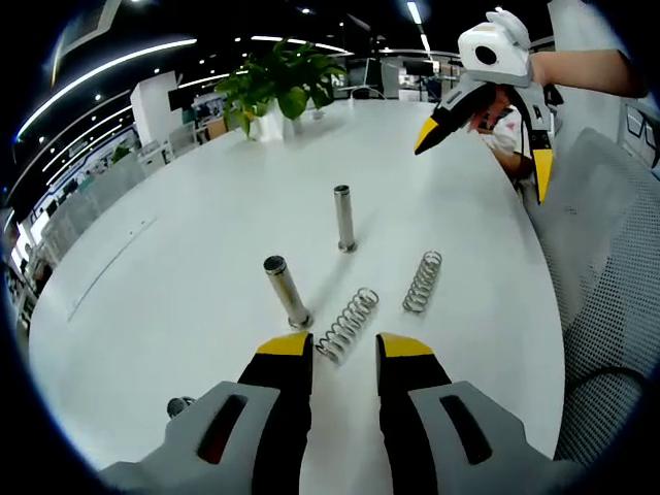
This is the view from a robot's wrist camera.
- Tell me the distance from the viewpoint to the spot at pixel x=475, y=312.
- Approx. 126 mm.
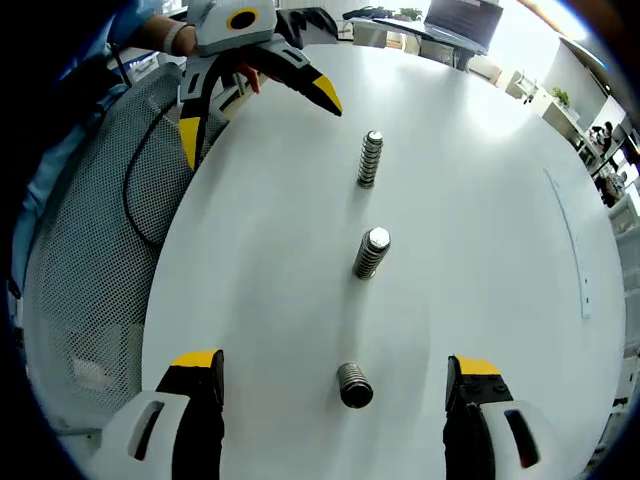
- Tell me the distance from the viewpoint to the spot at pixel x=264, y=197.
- Approx. 189 mm.
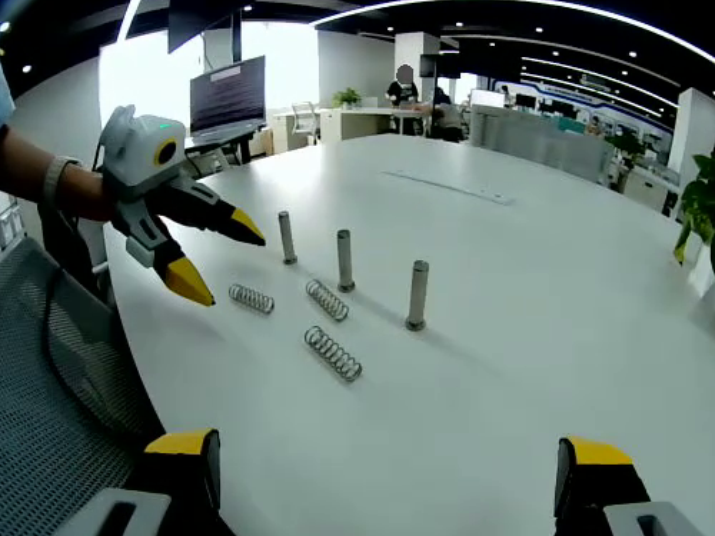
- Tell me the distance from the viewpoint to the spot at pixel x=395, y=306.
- Approx. 267 mm.
